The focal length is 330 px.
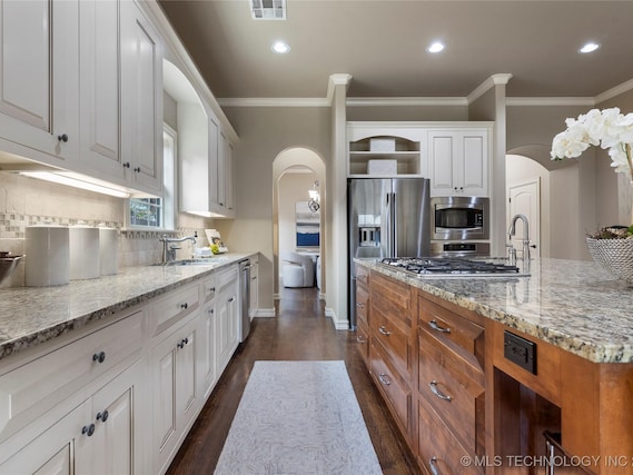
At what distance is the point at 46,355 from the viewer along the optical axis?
729 mm

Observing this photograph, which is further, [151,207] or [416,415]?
[151,207]

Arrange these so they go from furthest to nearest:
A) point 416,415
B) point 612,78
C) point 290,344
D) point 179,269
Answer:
point 612,78, point 290,344, point 179,269, point 416,415

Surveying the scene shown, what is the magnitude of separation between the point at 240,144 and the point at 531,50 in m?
3.58

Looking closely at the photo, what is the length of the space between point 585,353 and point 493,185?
164 inches

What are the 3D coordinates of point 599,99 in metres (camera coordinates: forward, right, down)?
(4.67, 3.96, -1.94)

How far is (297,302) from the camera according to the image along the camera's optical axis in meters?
5.64

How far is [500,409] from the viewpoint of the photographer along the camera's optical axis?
0.88m

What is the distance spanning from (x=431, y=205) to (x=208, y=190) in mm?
2685

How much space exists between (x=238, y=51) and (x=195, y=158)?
3.93 ft

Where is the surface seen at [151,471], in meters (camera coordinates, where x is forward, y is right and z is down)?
(1.27, -0.65, 0.93)

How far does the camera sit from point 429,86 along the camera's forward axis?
14.0ft

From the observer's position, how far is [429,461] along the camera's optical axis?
129 centimetres

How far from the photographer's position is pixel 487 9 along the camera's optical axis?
2841 millimetres

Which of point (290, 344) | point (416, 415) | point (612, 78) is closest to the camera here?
point (416, 415)

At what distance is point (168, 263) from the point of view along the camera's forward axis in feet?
8.59

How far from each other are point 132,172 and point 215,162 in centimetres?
187

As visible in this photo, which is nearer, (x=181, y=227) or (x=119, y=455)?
(x=119, y=455)

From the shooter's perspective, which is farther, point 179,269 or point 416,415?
point 179,269

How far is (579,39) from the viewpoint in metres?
3.34

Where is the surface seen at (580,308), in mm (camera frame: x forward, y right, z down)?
(825, 653, 177)

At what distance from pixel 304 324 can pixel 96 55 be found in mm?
3504

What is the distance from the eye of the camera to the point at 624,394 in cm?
56
